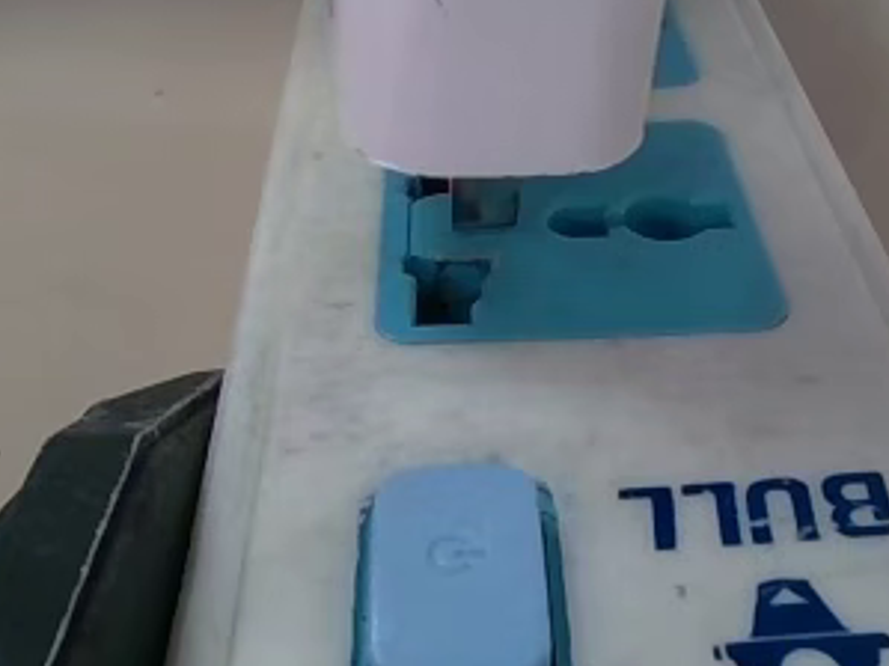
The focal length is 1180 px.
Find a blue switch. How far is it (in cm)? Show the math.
Pixel: (456, 658)
Edge pixels: (358, 600), (554, 600)
Span in the image = 554 - 358 = 196 px
Real span: about 1.2 cm
Distance = focal length * real span / span in the image = 1180 * 1.2 / 196 = 7.2 cm
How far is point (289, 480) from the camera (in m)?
0.080
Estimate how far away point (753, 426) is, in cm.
8.2
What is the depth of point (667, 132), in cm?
11.0
